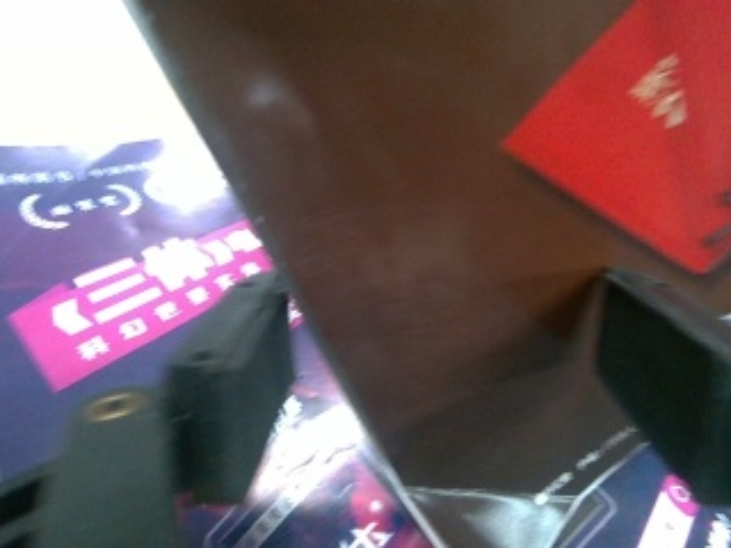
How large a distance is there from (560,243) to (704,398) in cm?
4.2

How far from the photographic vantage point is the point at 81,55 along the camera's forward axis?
0.870 feet

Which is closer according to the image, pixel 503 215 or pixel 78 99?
pixel 503 215

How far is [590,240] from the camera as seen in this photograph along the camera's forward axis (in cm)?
9.9

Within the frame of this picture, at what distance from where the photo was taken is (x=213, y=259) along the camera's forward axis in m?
0.150

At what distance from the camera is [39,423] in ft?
0.334

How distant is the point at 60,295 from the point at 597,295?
4.80 inches

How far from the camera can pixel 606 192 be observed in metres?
0.099

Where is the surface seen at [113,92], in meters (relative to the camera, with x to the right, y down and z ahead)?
(-0.124, -0.090, 0.251)

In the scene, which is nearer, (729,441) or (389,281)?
(729,441)

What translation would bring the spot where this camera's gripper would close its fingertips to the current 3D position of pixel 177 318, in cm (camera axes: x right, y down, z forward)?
(-6.5, 0.4, 1.9)

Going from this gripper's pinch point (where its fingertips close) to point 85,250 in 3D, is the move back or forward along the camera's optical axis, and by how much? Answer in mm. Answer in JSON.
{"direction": "forward", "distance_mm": 23}

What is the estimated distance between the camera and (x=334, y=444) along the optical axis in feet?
0.408

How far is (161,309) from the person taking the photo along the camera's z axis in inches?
5.17

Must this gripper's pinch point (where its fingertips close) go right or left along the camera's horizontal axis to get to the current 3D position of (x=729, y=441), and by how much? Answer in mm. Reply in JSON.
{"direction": "right", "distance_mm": 35}

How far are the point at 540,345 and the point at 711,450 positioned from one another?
0.137ft

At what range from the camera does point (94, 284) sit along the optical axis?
0.129 m

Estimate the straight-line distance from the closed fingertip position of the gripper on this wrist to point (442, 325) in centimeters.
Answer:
1.3

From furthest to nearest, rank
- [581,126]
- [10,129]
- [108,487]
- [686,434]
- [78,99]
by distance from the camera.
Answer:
[78,99] → [10,129] → [581,126] → [686,434] → [108,487]

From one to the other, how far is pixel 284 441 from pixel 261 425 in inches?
1.84

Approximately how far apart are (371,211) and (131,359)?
0.233 ft

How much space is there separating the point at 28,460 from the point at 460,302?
8.8cm

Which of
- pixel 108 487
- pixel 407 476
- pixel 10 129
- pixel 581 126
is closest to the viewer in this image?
pixel 108 487

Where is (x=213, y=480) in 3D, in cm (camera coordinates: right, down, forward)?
(-2.0, 2.7, 6.7)

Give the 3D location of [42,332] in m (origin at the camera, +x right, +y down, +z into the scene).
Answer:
(-0.073, 0.013, 0.115)

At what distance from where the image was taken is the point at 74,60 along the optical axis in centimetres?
26.0
